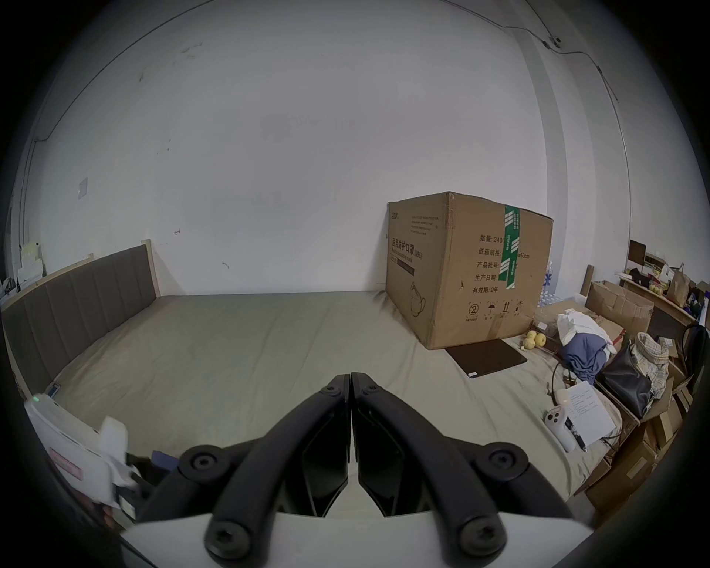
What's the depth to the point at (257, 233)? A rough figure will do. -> Around 103 cm.
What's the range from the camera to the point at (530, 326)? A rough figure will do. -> Around 70 cm.
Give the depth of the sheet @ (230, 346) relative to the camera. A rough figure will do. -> Around 62 cm.
